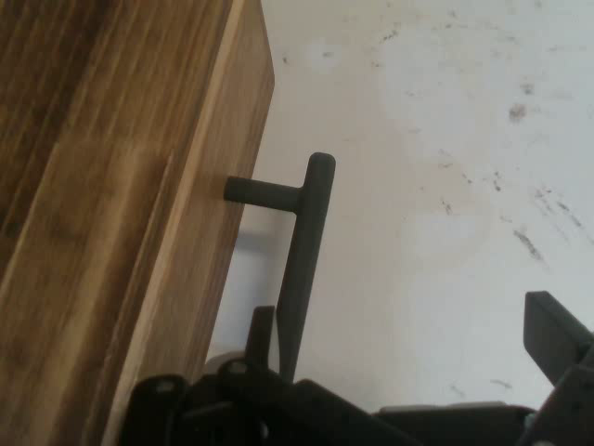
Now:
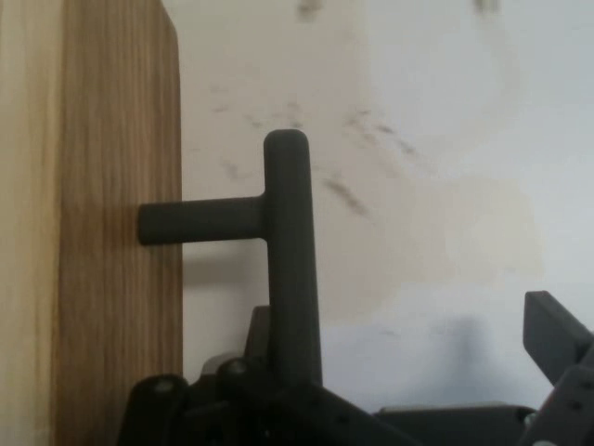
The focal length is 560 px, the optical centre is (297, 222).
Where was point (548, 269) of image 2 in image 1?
out of view
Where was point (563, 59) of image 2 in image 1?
out of view
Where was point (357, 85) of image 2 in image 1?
[549, 171]
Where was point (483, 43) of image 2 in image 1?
out of view
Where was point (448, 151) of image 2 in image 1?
out of view
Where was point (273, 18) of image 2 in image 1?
[494, 113]
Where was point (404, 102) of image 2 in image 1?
[581, 191]
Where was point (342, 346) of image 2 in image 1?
[510, 346]
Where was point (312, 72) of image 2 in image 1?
[517, 156]
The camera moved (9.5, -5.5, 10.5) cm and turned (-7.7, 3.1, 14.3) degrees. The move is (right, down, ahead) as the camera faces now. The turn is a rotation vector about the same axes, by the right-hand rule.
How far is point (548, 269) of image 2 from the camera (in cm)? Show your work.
Match in image 1: out of view, so can't triangulate
Depth by eye ~ 23.6 cm
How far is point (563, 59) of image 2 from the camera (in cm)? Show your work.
Match in image 1: out of view, so can't triangulate
Depth by eye ~ 25.3 cm
